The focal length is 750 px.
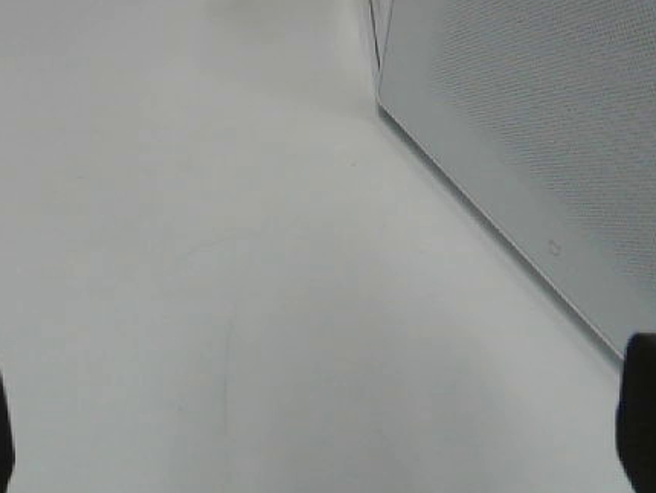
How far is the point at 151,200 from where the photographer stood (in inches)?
19.14

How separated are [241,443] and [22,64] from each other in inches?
13.90

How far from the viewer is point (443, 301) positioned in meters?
0.450

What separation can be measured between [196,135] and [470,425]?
0.270 m

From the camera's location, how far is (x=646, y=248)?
37.3 centimetres

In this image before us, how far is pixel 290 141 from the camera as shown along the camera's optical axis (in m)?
0.528

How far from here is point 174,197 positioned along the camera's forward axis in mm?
489

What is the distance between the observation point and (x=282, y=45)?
1.966ft

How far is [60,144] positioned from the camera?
0.513m

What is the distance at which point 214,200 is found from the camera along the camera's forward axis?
48.9 centimetres

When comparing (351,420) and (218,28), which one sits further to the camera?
(218,28)

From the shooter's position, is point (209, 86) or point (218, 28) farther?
point (218, 28)

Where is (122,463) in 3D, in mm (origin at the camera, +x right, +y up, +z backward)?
(-101, -106, -377)

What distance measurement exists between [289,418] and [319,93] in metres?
0.263

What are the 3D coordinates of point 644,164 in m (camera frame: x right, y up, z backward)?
(0.147, 0.039, -0.354)

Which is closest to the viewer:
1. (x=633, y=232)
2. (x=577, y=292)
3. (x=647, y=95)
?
(x=647, y=95)

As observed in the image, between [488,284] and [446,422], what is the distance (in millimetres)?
96

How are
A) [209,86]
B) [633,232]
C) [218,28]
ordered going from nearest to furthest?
[633,232] < [209,86] < [218,28]

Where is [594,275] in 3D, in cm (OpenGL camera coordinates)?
(14.4, -1.5, -41.5)

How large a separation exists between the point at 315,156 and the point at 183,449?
22.2 cm

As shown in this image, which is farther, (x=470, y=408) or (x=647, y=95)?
(x=470, y=408)

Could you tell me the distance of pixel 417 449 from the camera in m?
0.391

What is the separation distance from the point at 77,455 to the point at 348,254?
0.190m
